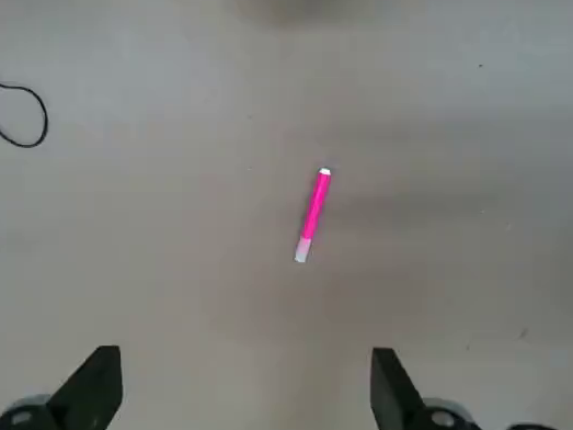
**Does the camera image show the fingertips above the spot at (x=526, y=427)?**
yes

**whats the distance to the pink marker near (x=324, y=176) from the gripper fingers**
around 42.5cm

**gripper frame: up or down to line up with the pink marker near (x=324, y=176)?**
up

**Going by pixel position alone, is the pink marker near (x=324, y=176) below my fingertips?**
no

